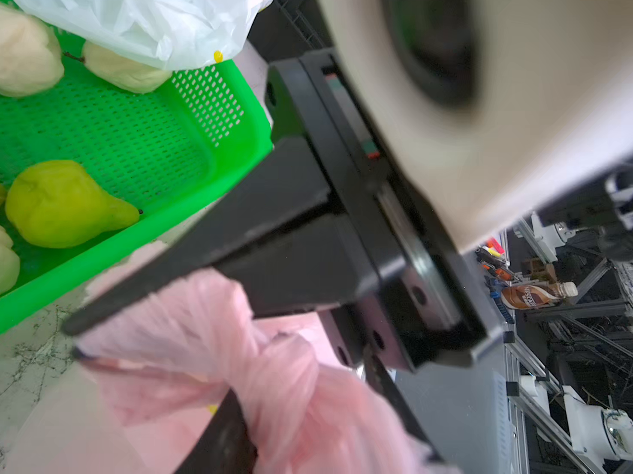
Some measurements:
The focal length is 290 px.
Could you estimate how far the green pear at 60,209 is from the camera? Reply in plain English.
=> The camera sees the green pear at 60,209 at a depth of 22.4 centimetres.
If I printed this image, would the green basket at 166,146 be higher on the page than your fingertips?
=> Yes.
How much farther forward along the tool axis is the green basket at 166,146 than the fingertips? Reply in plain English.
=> The along-axis distance from the fingertips to the green basket at 166,146 works out to 29.2 centimetres.
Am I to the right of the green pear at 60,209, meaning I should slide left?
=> yes
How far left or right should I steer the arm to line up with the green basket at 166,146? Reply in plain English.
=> For the fingers to line up with the green basket at 166,146, the hand should shift 18.2 centimetres to the left.
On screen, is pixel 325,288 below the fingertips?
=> No.
